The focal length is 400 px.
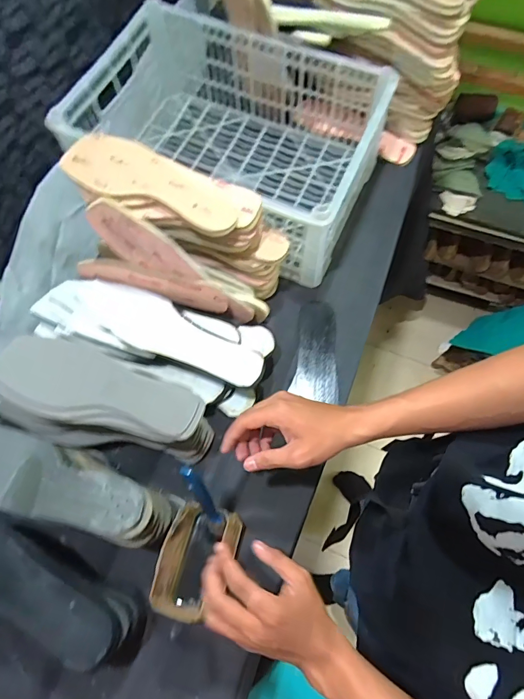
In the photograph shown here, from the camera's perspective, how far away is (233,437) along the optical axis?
430mm

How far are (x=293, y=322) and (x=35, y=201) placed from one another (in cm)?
59.8

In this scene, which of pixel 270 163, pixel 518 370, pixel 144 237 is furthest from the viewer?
pixel 270 163

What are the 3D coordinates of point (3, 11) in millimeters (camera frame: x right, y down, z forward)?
(-376, -476, 692)

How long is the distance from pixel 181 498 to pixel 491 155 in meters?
1.147

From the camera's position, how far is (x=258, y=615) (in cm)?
33.7

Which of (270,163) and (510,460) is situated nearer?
(510,460)

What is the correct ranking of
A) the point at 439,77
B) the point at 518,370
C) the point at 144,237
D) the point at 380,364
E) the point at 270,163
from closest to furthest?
the point at 518,370
the point at 144,237
the point at 439,77
the point at 270,163
the point at 380,364

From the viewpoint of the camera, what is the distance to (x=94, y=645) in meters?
0.367

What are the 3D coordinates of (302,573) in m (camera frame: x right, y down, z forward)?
(0.042, 0.241, 0.379)

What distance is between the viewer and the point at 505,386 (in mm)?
380

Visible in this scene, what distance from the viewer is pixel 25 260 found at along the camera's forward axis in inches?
33.10

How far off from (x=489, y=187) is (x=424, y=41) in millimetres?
519

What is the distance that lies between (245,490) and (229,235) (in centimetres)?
34.0

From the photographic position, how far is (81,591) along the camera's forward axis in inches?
15.66

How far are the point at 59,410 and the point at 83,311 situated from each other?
0.511 ft

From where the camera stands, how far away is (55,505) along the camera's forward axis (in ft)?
1.393

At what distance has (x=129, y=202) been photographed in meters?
0.549

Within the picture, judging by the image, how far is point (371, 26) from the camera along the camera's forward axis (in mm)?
675

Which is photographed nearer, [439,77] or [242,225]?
[242,225]

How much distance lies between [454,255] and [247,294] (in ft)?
2.930

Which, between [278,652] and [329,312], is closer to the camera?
[278,652]

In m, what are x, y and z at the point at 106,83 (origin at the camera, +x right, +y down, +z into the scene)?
(-0.239, -0.395, 0.707)
